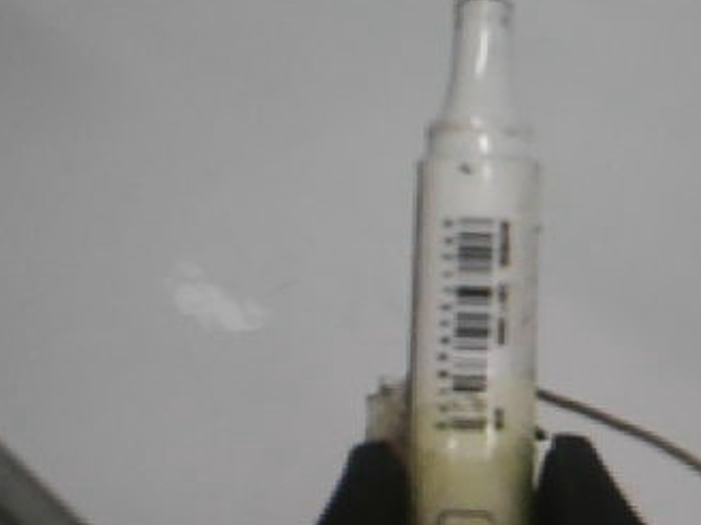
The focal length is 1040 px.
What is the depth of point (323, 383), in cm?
39.0
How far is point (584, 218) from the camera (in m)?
0.364
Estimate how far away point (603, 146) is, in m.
0.366
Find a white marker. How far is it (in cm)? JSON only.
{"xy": [473, 366], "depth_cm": 10.4}
